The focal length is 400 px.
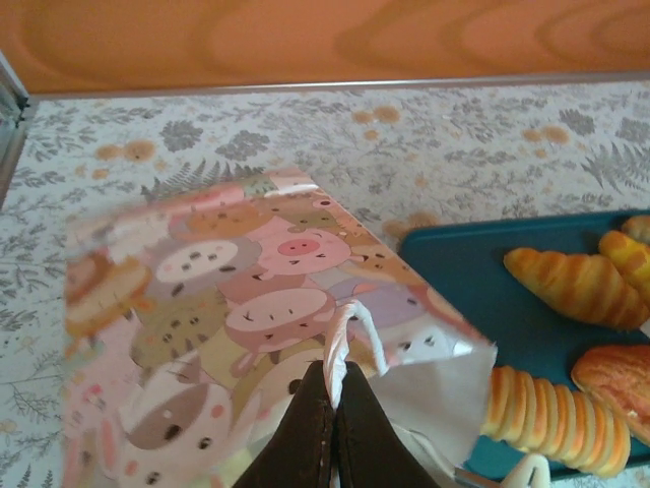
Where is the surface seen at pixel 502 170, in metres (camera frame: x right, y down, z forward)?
(0.248, -0.102, 0.553)

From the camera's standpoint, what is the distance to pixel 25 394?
35.7cm

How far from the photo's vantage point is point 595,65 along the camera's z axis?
717mm

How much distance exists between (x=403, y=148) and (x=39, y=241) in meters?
0.469

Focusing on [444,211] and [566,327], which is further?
[444,211]

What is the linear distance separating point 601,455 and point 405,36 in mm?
586

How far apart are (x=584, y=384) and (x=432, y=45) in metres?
0.529

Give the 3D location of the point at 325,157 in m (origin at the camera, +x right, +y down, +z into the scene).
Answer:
(0.000, -0.117, 0.543)

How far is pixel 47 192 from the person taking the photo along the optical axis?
1.571 feet

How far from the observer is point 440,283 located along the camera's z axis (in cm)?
44.4

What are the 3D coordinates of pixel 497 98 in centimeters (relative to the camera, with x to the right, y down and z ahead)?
(28.0, -23.6, 64.1)

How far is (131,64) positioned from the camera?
0.584m

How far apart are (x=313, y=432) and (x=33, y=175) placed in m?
0.576

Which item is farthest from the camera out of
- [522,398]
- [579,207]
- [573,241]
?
[579,207]

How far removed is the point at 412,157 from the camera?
55.5cm

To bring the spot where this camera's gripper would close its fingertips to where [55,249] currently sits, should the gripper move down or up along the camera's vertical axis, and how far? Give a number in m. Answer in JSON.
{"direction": "up", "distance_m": 0.026}

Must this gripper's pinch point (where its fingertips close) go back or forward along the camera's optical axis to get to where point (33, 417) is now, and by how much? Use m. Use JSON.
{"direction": "forward", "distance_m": 0.252}

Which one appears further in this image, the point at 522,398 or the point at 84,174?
the point at 84,174

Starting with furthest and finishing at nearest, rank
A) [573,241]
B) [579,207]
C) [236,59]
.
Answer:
[236,59] > [579,207] > [573,241]

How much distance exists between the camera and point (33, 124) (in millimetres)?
537

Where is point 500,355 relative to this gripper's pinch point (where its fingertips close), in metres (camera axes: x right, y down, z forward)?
(0.177, 0.082, 0.307)

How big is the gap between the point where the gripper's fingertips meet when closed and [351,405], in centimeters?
2.7

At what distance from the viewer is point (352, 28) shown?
0.593m

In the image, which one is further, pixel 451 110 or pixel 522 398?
pixel 451 110

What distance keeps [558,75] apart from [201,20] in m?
0.603

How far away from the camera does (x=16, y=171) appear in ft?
1.619

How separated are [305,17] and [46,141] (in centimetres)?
39.6
